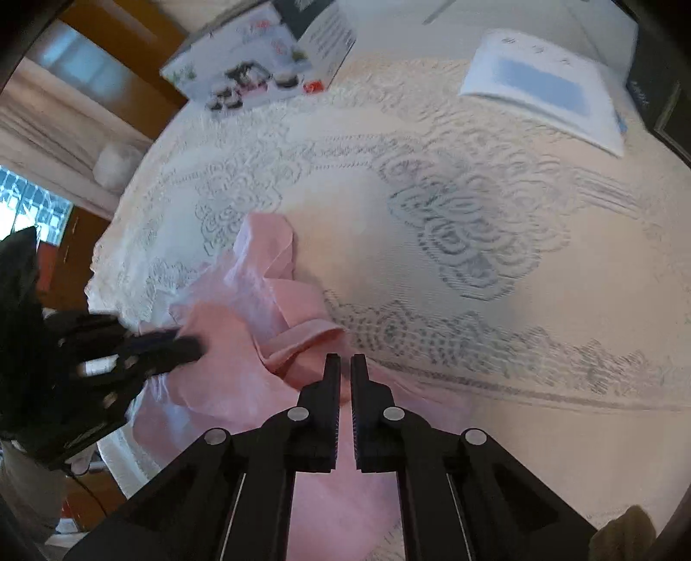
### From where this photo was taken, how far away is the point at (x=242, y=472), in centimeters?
6.0 centimeters

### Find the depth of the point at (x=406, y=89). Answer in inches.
8.6 inches

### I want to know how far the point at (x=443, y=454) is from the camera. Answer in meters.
0.062 meters

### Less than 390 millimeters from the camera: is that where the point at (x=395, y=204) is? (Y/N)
Y

